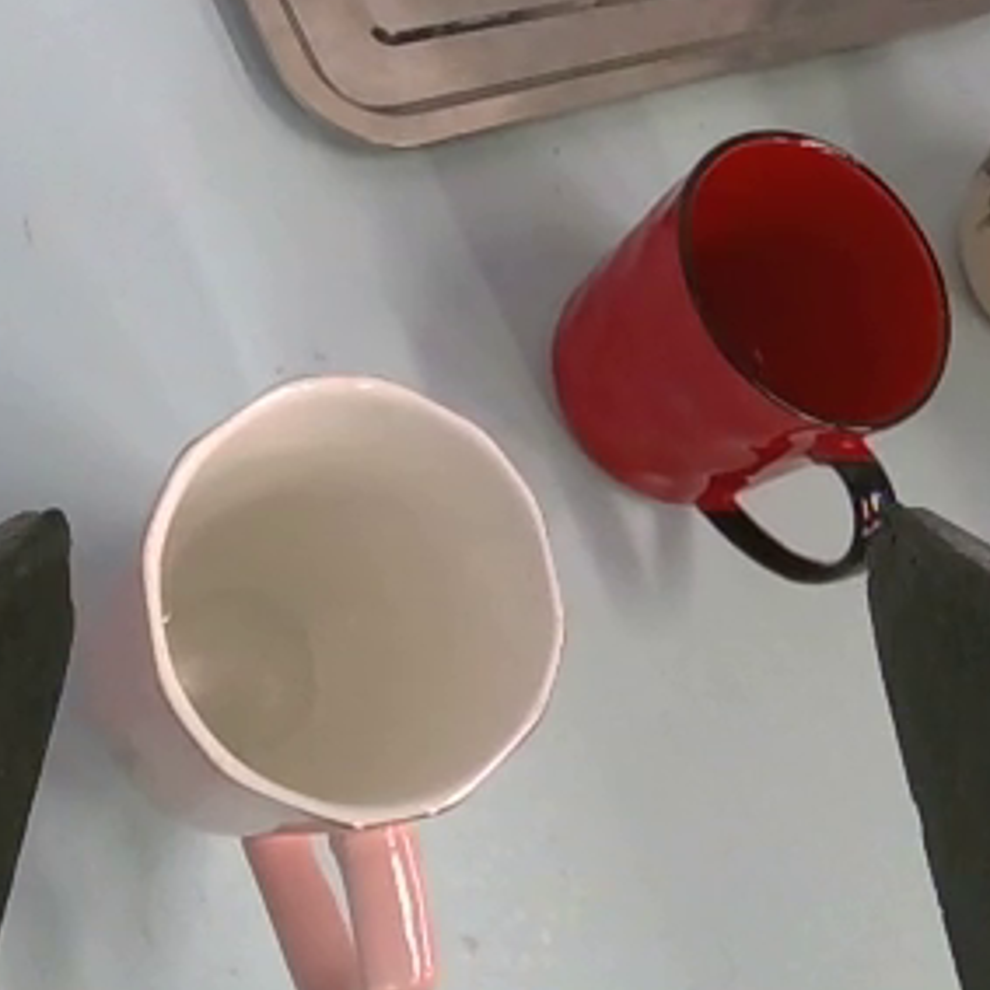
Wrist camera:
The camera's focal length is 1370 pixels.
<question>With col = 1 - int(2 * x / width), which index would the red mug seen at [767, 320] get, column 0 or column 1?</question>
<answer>column 0</answer>
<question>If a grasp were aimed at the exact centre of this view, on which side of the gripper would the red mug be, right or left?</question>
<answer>right</answer>
